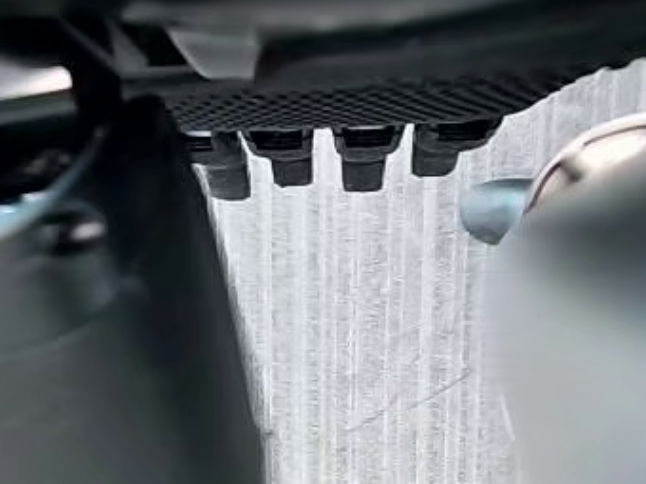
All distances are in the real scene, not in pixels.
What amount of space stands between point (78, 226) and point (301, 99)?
37mm

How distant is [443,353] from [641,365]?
0.52m

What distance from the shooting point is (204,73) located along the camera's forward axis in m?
0.06

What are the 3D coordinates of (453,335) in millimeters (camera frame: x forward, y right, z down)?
(653, 149, 108)

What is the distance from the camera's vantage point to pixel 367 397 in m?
0.69

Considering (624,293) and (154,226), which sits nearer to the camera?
(154,226)

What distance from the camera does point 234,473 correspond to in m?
0.06

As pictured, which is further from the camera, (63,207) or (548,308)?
(548,308)

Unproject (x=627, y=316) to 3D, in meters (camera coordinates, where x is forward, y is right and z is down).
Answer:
(0.152, 0.081, 0.020)

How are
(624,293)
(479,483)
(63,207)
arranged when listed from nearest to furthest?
(63,207) → (624,293) → (479,483)

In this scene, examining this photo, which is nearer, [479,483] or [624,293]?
[624,293]

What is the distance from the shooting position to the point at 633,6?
0.05m

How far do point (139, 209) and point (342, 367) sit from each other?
666 millimetres

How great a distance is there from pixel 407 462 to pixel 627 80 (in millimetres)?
475

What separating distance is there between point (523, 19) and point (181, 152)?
0.04 m

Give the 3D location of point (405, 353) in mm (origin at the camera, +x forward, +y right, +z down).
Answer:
(671, 97, 134)

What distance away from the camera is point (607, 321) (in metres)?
0.16

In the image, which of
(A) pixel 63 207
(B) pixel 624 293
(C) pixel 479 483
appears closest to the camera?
(A) pixel 63 207

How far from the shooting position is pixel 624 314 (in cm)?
15.3

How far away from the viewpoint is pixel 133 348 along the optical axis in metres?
0.05

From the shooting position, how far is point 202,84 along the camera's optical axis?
2.56 inches

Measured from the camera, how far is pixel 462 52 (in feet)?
0.19
